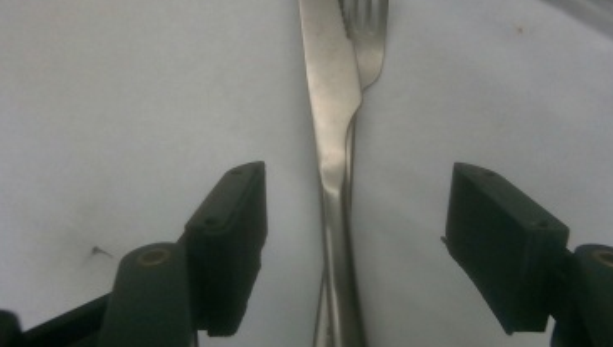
Camera-to-fork seen at (369, 19) range?
Approximately 15.7 cm

What distance separates the knife seen at (334, 113) from the fork seen at (369, 19)?
Approximately 4.6 cm

Compute the depth of the knife seen at (334, 113) in camera coordinates.
Approximately 15.3 cm

Please tell me the depth of pixel (144, 151) as seen from the camera.
Approximately 15.9 cm

Give me the range from the camera to pixel (143, 7).
Approximately 16.7 cm

How far does the camera sit from pixel (458, 346)?
Approximately 14.1 cm

Which lies at a shorter distance from the camera: pixel (340, 341) or pixel (61, 317)?
Pixel (61, 317)

